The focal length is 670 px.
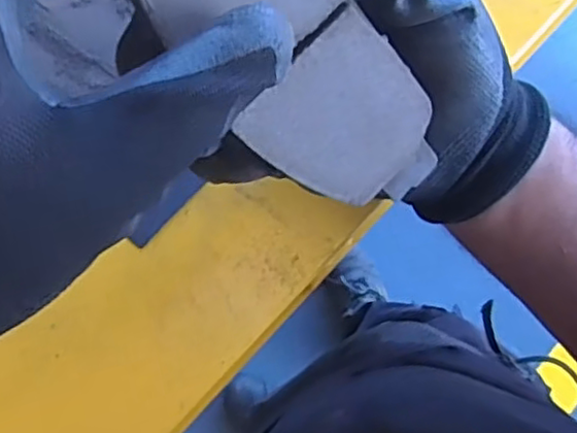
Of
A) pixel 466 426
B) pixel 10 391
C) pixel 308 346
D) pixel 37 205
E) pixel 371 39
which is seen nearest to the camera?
pixel 37 205

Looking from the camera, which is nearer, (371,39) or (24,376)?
(371,39)

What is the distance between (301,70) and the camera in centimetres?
20.0

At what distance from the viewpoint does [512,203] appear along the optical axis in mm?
272

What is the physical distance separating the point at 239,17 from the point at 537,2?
0.709 feet

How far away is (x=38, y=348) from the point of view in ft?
0.927

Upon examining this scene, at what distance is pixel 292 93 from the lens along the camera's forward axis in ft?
0.662

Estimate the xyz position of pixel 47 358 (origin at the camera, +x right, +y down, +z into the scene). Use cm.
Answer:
(-9.6, 5.5, 28.3)

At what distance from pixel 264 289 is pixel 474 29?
145 millimetres

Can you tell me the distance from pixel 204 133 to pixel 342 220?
5.81 inches

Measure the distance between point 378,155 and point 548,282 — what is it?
0.390 feet

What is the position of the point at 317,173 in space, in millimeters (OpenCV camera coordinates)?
(10, -14, 217)

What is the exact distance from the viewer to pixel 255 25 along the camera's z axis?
0.167 metres

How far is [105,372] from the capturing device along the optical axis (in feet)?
0.943

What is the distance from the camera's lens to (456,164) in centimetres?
25.4

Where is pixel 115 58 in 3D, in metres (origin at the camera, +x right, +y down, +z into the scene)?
(-0.051, -0.047, 0.194)

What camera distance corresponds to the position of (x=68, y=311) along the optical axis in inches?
11.23

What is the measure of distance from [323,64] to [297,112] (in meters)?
0.017

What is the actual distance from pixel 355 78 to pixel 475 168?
7.8 centimetres

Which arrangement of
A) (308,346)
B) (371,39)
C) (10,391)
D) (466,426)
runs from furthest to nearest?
(308,346)
(466,426)
(10,391)
(371,39)

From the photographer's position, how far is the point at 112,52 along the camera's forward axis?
0.637ft

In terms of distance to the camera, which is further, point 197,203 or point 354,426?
point 354,426

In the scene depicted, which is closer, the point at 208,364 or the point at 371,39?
the point at 371,39
